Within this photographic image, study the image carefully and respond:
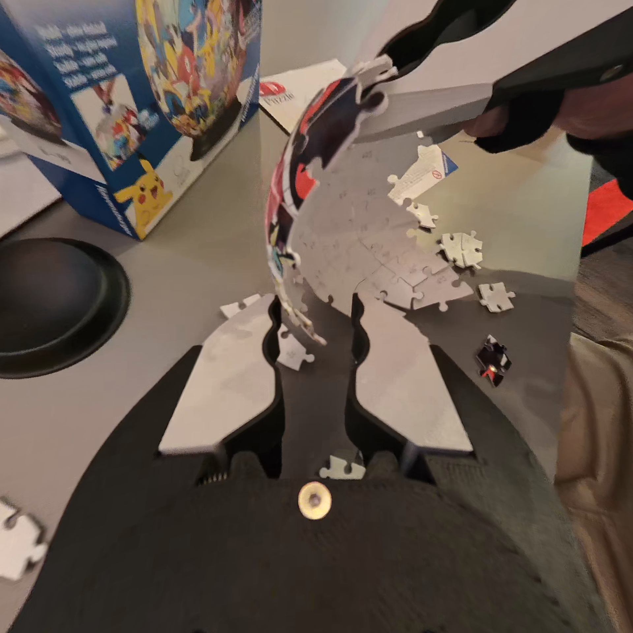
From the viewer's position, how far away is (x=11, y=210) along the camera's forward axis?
0.17 meters

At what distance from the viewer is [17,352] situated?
0.454 feet

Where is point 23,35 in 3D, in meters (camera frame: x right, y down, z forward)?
(-0.099, -0.095, 0.090)

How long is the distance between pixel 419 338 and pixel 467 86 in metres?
0.09

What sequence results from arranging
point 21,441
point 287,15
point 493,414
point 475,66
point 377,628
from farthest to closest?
point 287,15 → point 21,441 → point 475,66 → point 493,414 → point 377,628

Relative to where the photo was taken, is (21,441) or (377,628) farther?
(21,441)

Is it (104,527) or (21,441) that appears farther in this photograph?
(21,441)

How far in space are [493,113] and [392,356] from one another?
0.12 m

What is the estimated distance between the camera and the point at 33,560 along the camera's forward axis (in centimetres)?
11.7

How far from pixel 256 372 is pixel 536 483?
7.1 cm

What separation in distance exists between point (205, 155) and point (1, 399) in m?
0.20

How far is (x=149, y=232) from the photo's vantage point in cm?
19.4

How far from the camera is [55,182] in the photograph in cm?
15.7

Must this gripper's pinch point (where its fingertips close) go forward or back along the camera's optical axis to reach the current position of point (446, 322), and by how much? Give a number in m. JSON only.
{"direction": "forward", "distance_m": 0.078}

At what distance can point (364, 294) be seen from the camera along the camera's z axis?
12.1 centimetres

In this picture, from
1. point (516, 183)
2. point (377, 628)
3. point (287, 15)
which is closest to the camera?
point (377, 628)

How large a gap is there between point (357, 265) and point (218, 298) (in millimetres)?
100

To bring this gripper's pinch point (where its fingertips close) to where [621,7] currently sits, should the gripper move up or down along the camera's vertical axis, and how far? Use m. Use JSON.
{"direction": "up", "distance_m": 0.086}

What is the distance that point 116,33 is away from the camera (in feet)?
0.38

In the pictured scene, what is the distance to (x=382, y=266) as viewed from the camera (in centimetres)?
18.6

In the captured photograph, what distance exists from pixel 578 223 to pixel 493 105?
0.33 meters

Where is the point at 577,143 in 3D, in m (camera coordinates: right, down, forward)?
(0.173, -0.115, 0.176)

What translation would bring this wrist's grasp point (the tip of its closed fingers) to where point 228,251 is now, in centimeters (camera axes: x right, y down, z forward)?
(-6.7, -3.9, 5.9)

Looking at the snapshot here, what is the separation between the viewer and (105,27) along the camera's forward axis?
11.2 centimetres

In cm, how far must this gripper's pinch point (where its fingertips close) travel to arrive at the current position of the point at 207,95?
17.3

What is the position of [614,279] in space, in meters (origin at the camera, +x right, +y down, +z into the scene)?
(1.620, -0.200, 1.445)

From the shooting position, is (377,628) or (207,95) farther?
(207,95)
